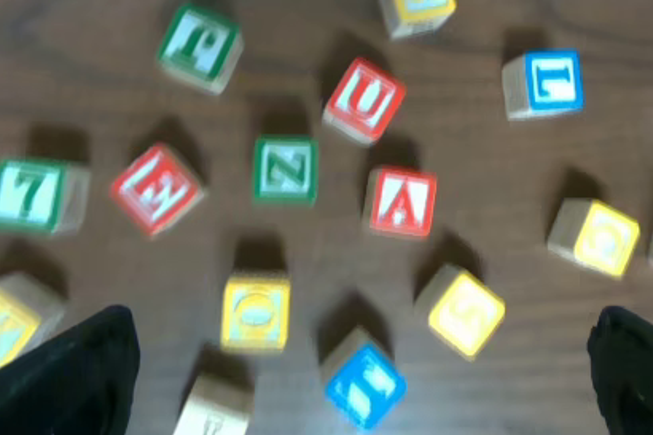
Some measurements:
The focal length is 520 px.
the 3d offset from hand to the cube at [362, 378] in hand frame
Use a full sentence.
In the end effector's own frame, reaching the cube at [362, 378] takes a move of 0.1 in right, 5.2 in down and 4.0 in forward.

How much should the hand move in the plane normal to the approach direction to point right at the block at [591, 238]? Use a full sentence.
Aligning the claw with the block at [591, 238] in the gripper's own frame takes 4.7 in right and 3.3 in down.

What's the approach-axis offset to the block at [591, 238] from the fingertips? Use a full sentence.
In the gripper's forward direction, the gap from the tips to the block at [591, 238] measures 5.9 in.

